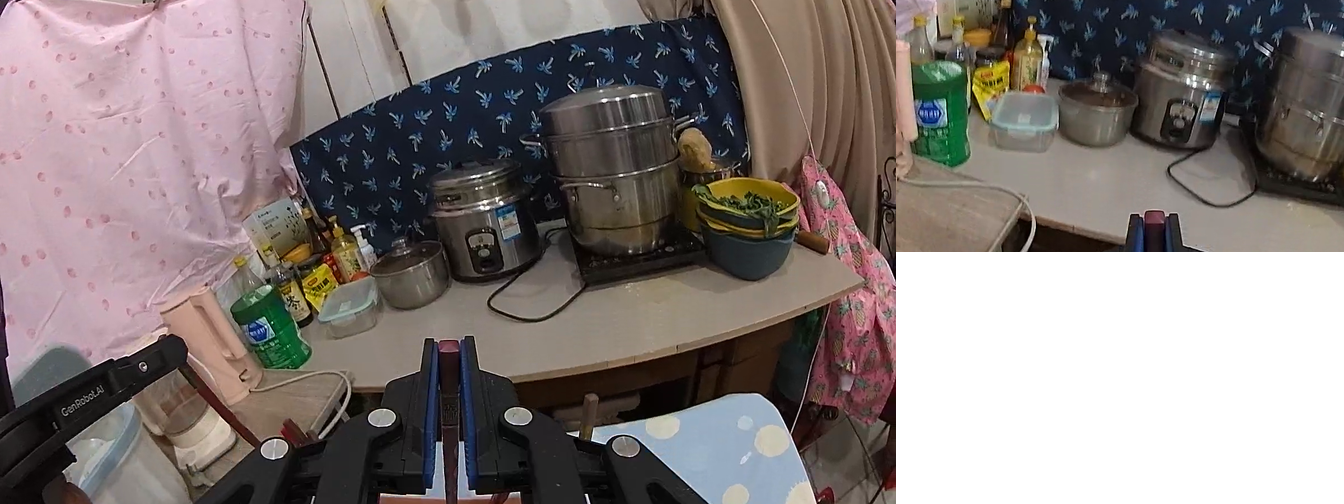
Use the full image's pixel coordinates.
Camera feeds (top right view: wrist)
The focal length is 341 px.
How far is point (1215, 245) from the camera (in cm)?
56.2
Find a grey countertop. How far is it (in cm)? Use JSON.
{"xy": [1120, 185], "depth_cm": 66.6}
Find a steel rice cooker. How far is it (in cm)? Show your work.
Pixel: (1180, 97)
Edge pixels: (1135, 79), (1222, 103)
Size in the image = √((1222 − 1135)² + (103 − 79)²) = 90 px
Real size ≈ 21.4 cm
Depth = focal length × real size ÷ size in the image = 341 × 21.4 ÷ 90 = 81.1 cm
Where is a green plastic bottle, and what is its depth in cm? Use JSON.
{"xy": [941, 114], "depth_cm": 51.5}
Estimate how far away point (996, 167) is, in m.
0.62
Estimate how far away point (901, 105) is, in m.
0.40
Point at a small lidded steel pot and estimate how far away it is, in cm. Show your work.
Pixel: (1098, 108)
Edge pixels: (1059, 110), (1134, 110)
Size in the image = 1134 − 1059 = 75 px
Real size ≈ 17.3 cm
Depth = focal length × real size ÷ size in the image = 341 × 17.3 ÷ 75 = 78.7 cm
